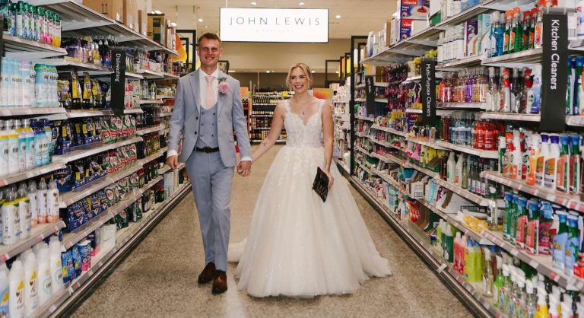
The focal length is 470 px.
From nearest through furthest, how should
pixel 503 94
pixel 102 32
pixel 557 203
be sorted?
1. pixel 557 203
2. pixel 503 94
3. pixel 102 32

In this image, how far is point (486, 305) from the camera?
9.68 ft

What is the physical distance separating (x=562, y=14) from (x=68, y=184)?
3.42m

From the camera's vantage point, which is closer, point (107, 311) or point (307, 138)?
point (107, 311)

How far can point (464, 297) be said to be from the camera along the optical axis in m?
3.28

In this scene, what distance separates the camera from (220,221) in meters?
3.46

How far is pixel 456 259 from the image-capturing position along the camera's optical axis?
362 cm

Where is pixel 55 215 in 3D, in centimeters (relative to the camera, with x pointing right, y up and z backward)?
(-154, -37, -307)

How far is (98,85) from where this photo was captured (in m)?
4.06

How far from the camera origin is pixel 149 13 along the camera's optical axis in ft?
20.0

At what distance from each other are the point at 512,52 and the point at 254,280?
2279 millimetres

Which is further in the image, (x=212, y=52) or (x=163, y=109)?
(x=163, y=109)

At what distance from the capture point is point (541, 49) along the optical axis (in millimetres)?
2475

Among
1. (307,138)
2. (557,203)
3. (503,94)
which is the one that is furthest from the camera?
(307,138)

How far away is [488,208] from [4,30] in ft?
10.5

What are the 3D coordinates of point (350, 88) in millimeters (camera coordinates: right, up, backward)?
(1156, 1398, -9359)

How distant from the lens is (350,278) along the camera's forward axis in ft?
11.5

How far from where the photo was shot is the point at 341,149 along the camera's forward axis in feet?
37.1

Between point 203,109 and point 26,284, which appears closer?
point 26,284

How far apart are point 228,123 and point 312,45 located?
16.7 meters

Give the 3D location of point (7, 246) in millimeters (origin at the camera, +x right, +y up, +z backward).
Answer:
(-1522, -465, -2518)

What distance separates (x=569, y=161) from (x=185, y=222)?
14.4 feet

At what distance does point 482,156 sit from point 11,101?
9.72 ft
